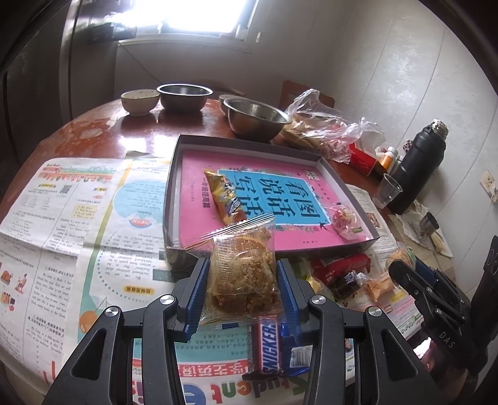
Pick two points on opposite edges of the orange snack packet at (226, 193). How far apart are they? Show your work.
Physical size ≈ 3.0 cm
Opposite edges: (212, 199), (235, 190)
Size in the image = √((235 − 212)² + (199 − 190)²) = 25 px
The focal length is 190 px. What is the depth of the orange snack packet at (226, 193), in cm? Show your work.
Distance = focal length × physical size / size in the image = 190 × 3.0 / 25 = 22.8 cm
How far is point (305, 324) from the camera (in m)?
0.067
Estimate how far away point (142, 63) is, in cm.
83.0
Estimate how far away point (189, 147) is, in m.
0.311
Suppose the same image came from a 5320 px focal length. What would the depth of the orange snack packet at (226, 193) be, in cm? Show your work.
Distance = focal length × physical size / size in the image = 5320 × 3.0 / 25 = 638.4 cm
